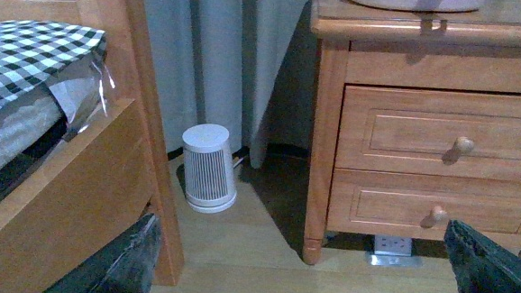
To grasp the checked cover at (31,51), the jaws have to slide left.
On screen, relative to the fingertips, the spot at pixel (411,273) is lower.
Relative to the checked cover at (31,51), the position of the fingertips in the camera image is lower.
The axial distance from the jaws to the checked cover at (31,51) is 27.1 cm.
